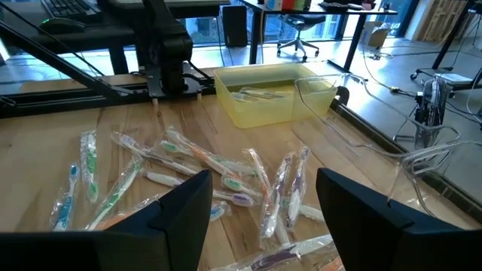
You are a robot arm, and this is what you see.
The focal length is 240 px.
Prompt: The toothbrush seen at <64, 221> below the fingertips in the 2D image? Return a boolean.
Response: True

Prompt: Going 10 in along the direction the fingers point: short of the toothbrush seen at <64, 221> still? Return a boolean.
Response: False

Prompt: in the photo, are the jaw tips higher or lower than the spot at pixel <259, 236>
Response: Higher

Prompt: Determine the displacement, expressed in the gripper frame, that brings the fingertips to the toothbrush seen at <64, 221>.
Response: Left 9.5 in, down 6.1 in and forward 5.9 in

